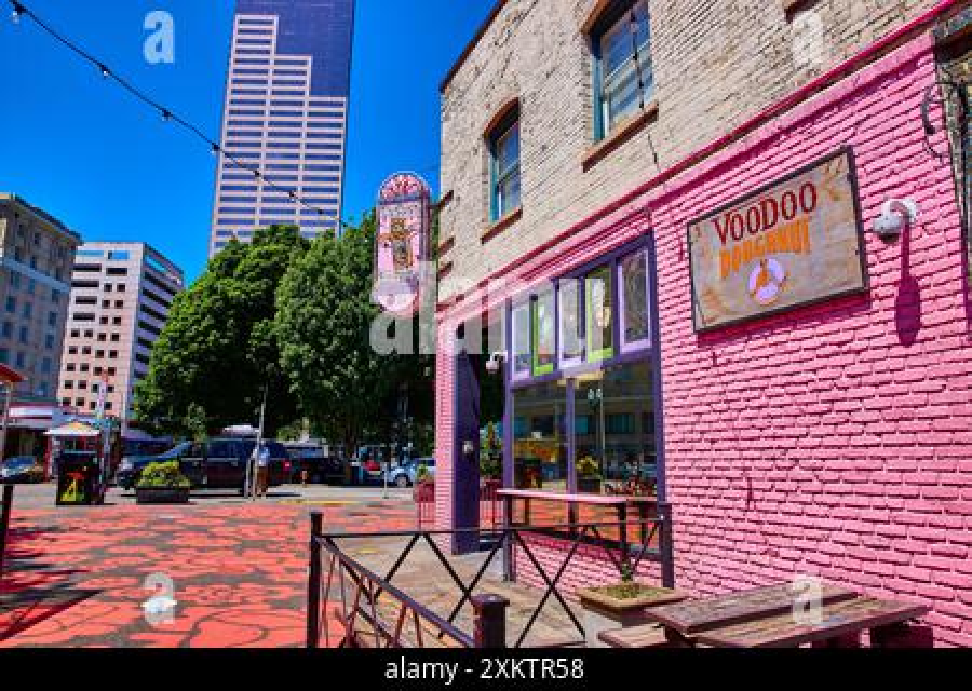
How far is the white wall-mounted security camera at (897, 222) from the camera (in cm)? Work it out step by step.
Opposite edges: (875, 235), (912, 199)
Actual size ≈ 31.0 cm
Apparent size = √((912 − 875)² + (235 − 199)²) = 52 px
Focal length ≈ 600 px
Distance = focal length × actual size / apparent size = 600 × 31.0 / 52 = 357.7 cm
